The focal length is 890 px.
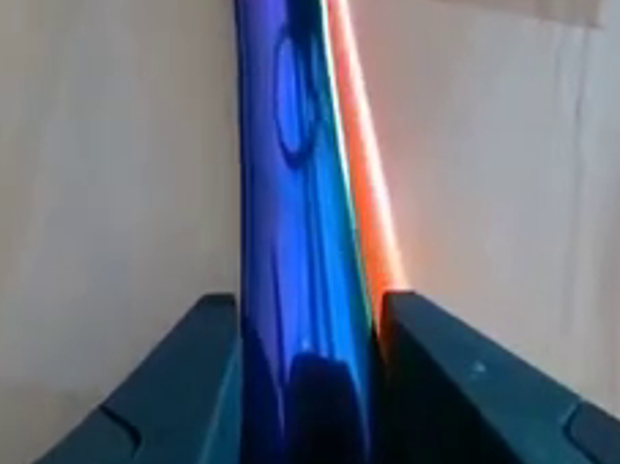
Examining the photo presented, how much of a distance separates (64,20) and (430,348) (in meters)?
0.081

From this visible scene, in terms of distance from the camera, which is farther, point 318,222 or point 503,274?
point 503,274

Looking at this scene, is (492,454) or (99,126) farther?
(99,126)

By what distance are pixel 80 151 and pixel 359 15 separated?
48 mm

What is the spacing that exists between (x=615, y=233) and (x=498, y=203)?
0.058 ft

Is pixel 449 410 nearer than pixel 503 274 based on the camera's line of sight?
Yes

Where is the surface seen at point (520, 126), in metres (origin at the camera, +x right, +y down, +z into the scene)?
(0.032, -0.016, 0.136)

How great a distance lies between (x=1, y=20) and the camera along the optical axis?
132 mm

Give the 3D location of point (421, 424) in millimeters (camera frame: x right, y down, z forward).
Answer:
(10, 18, 87)

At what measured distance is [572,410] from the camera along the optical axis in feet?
0.250

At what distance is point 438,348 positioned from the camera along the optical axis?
8.9 centimetres

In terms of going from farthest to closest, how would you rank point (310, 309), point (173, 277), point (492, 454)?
point (173, 277) > point (310, 309) > point (492, 454)

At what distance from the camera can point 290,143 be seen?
10.1 cm

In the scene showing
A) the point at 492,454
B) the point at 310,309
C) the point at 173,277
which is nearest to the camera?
the point at 492,454

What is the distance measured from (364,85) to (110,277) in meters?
0.048

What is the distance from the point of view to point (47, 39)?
132 mm

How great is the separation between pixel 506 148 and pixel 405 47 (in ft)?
0.072

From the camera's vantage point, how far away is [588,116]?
0.137 meters

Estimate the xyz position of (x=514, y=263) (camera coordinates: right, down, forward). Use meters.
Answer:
(0.029, 0.004, 0.131)

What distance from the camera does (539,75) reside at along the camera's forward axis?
0.453 ft

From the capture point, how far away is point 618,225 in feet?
0.438

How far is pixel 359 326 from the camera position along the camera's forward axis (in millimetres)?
95
